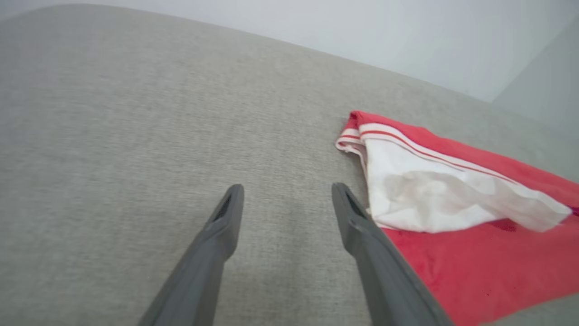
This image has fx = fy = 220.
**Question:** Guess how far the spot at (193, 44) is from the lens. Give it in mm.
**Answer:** Roughly 274 mm.

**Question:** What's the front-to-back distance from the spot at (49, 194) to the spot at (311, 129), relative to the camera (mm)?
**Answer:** 83 mm, approximately.

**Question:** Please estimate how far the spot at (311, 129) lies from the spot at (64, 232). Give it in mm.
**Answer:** About 182 mm apart.

